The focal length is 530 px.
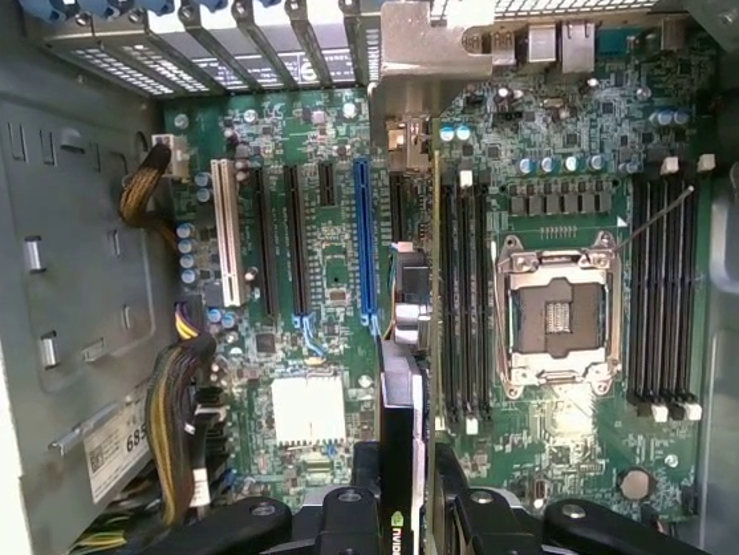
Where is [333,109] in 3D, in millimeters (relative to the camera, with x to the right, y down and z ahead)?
(-21, -97, 307)

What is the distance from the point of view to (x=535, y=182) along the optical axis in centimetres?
31.0

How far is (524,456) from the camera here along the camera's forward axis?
1.096ft

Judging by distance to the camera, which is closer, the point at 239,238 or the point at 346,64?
the point at 346,64

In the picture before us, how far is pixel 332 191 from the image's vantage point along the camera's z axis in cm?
31.1

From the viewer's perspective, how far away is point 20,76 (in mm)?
199

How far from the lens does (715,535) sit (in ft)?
1.05

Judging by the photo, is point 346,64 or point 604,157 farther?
point 604,157

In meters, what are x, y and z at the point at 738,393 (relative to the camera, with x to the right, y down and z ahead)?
(0.211, 0.066, 0.295)

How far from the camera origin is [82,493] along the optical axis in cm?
22.5

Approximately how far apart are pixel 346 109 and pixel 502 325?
0.16 metres

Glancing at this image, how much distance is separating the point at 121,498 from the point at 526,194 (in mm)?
277

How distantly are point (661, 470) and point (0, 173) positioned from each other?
0.39 metres

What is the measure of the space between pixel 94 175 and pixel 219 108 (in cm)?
9.0

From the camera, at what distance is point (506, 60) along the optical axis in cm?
28.8

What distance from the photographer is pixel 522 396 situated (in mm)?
329

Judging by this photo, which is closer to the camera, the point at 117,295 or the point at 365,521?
the point at 365,521

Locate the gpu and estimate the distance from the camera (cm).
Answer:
(406, 373), 13.9 cm

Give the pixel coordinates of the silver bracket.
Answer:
[433,41]
